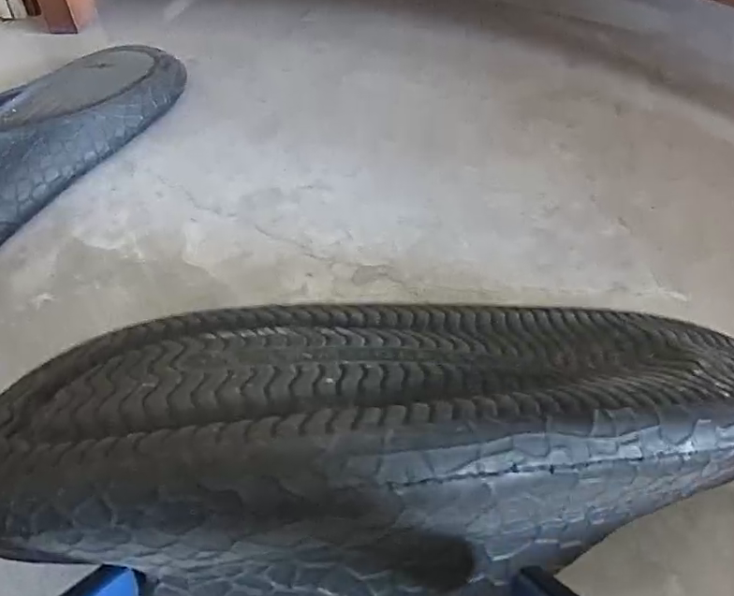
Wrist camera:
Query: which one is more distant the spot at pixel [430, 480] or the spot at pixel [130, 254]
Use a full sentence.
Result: Depth comparison of the spot at pixel [430, 480] and the spot at pixel [130, 254]: the farther is the spot at pixel [130, 254].
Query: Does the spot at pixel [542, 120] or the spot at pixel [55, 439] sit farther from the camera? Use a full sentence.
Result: Between the spot at pixel [542, 120] and the spot at pixel [55, 439], the more distant from the lens is the spot at pixel [542, 120].
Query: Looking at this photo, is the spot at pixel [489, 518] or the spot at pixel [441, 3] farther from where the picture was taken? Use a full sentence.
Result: Of the pair the spot at pixel [489, 518] and the spot at pixel [441, 3], the one farther out is the spot at pixel [441, 3].
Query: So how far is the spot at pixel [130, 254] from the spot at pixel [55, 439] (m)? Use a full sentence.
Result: The segment joining the spot at pixel [130, 254] and the spot at pixel [55, 439] has a length of 0.232 m.
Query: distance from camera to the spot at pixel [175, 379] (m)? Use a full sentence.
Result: The spot at pixel [175, 379] has a depth from the camera of 0.135 m.
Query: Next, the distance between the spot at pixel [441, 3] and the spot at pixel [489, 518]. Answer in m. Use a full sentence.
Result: distance from the spot at pixel [441, 3] to the spot at pixel [489, 518] is roughly 0.450 m
